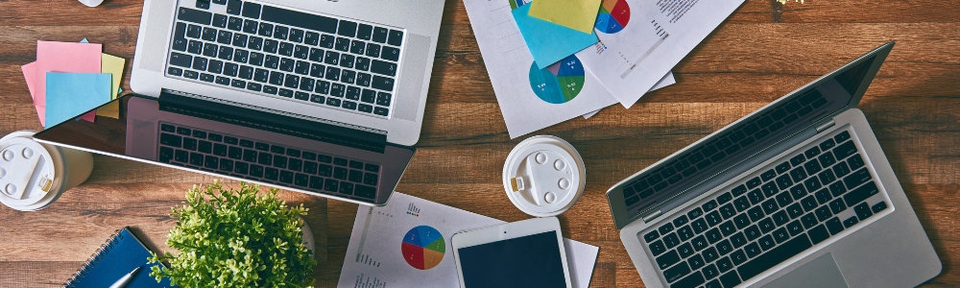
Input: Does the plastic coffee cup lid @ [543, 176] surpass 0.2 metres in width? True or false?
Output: False.
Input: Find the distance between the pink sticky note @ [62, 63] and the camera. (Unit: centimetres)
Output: I'd say 66.7 centimetres.
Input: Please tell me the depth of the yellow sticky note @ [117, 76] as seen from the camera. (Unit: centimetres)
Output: About 66.2 centimetres from the camera.
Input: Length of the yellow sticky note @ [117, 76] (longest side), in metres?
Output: Around 0.072 metres, longest side.
